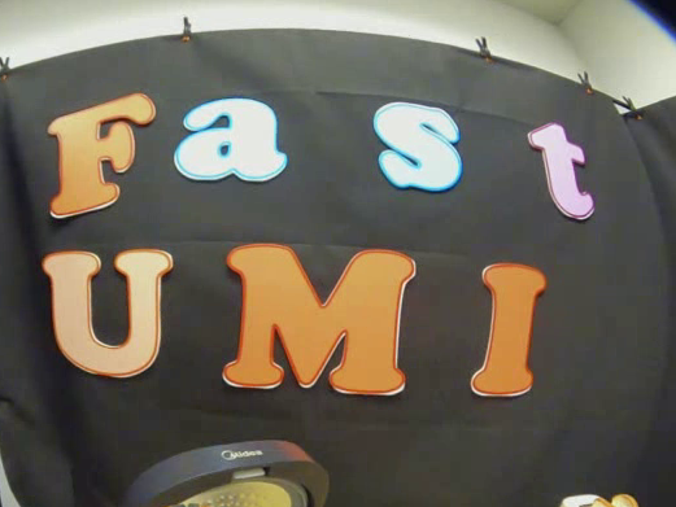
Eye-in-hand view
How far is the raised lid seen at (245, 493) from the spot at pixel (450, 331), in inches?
~23.5 in

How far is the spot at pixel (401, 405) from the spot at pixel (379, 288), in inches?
~10.7 in

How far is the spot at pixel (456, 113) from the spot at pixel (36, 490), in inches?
~60.8 in

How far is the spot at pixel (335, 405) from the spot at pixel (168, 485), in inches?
~21.5 in

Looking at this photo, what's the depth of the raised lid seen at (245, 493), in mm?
~340 mm

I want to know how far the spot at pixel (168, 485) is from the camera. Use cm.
~26.9 cm

